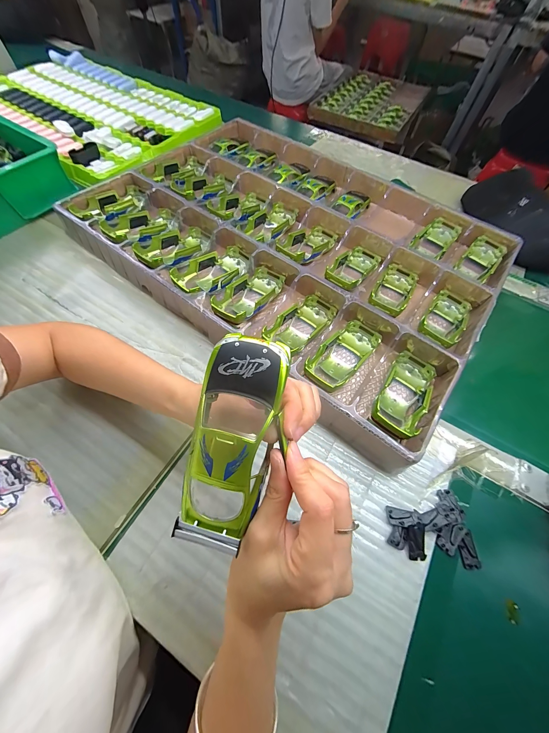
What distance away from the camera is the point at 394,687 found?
0.215 m

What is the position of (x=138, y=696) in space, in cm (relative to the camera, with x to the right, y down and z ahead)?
(-14.2, 34.4, 26.8)

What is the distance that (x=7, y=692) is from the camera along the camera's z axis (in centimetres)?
12.9

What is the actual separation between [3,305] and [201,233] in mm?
322

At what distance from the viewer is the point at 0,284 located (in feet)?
1.312

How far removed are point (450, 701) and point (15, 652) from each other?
32.1 cm

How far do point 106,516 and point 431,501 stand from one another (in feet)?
1.146

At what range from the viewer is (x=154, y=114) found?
63.6 cm

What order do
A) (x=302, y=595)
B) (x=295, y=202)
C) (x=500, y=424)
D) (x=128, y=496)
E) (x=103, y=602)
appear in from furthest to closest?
(x=500, y=424)
(x=295, y=202)
(x=128, y=496)
(x=103, y=602)
(x=302, y=595)

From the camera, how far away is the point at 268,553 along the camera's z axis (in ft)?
0.490

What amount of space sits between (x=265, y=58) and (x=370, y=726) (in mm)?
2351

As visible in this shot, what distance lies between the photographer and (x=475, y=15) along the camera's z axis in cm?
123.2

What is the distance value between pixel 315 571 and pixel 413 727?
21.9 centimetres

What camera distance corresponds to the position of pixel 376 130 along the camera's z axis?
3.832ft

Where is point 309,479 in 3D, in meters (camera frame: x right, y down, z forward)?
(0.020, 0.065, 0.148)

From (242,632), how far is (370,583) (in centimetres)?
14.6

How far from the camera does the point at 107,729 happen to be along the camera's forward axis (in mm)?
161

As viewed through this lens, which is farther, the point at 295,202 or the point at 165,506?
the point at 295,202

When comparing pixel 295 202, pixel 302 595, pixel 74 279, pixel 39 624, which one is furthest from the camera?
pixel 295 202

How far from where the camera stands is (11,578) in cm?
15.6

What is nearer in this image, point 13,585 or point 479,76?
point 13,585

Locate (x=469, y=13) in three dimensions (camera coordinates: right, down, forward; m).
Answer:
(0.937, -1.692, 1.234)

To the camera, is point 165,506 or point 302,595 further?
point 165,506
